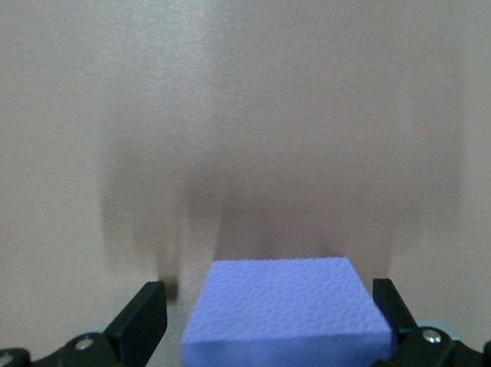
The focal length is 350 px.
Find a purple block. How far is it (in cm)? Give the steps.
Position in the image: (269, 315)
Opposite edges: (191, 315), (381, 315)
Apparent span = 381 - 191 = 190 px
True span ≈ 5.9 cm
Distance from the camera = focal length * true span / apparent span = 350 * 5.9 / 190 = 10.9 cm
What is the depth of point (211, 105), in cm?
14.7
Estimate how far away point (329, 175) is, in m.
0.154
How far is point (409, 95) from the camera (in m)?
0.153
